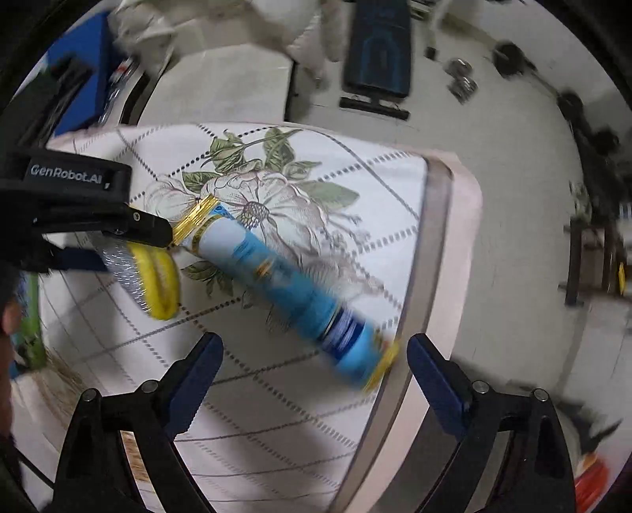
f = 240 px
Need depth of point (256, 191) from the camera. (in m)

~0.169 metres

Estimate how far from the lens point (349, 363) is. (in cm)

~15.3 centimetres

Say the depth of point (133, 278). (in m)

~0.139 metres

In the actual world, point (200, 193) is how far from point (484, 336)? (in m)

~1.223 metres

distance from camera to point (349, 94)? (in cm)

~85.7 centimetres

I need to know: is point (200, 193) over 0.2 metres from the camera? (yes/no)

no

